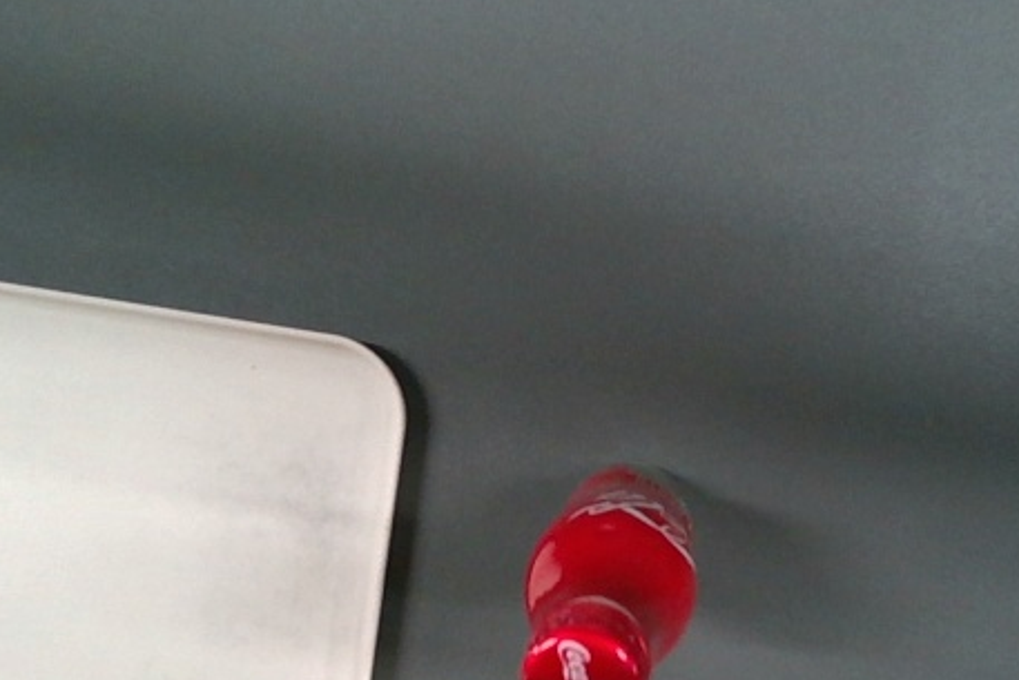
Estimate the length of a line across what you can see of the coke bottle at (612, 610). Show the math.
Real size ≈ 4.6 cm
Edge pixels: (529, 568), (676, 642)
Size in pixels = √((676 - 529)² + (642 - 568)²) = 165 px
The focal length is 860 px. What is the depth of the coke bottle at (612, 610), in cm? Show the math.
Distance from the camera = focal length × real size / size in pixels = 860 × 4.6 / 165 = 24.0 cm
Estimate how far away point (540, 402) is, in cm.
36.2
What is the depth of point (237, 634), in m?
0.37
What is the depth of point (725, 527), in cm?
36.2
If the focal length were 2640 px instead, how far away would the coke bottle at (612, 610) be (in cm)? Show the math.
Distance from the camera = focal length × real size / size in pixels = 2640 × 4.6 / 165 = 73.6 cm
